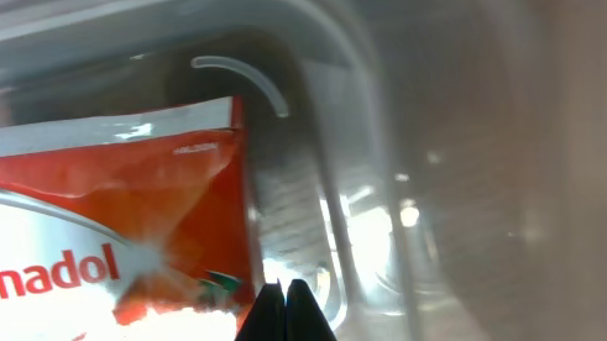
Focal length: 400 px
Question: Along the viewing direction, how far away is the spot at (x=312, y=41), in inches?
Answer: 4.6

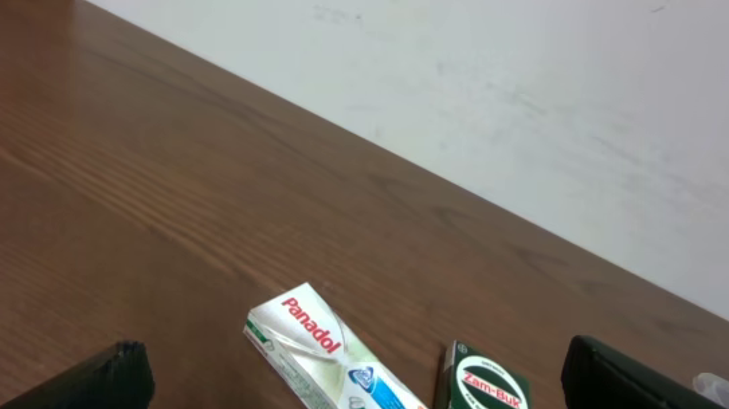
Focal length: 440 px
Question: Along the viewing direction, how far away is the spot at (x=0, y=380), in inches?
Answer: 8.2

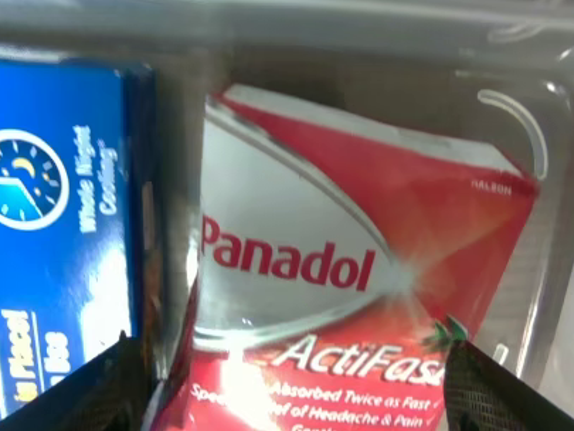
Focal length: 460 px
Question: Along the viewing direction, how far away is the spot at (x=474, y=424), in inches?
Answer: 3.2

